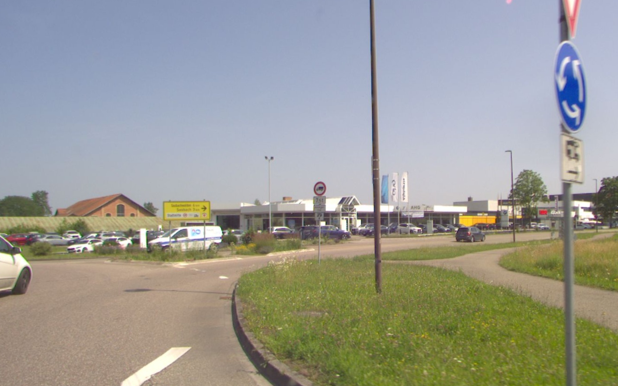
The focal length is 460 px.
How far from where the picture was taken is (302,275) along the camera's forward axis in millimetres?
13172

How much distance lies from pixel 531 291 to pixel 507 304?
7.94ft

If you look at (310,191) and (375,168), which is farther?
(310,191)

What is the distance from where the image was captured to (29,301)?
32.8 ft

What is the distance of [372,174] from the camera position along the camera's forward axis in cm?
1010

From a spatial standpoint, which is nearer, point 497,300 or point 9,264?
point 497,300

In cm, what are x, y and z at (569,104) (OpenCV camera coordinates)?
(175, -57, 292)

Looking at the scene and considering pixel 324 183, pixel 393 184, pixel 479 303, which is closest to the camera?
pixel 479 303

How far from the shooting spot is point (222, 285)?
41.8 feet

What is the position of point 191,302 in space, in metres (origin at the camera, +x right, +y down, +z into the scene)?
(-2.41, 2.20, 9.71)

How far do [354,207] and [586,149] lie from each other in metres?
70.6

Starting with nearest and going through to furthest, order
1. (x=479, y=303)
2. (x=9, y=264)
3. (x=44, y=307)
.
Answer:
(x=479, y=303) → (x=44, y=307) → (x=9, y=264)

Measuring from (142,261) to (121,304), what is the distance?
1529 centimetres

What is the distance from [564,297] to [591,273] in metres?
3.54

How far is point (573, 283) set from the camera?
11.7 meters

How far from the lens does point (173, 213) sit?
82.1 ft

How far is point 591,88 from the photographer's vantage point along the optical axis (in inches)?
121

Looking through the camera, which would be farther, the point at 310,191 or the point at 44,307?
the point at 310,191

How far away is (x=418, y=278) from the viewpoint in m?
12.6

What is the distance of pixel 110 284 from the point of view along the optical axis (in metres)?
13.3

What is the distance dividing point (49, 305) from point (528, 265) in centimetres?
1461

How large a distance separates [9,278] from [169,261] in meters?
11.6

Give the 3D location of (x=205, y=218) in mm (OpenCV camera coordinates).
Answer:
(-5451, 1312, 25113)
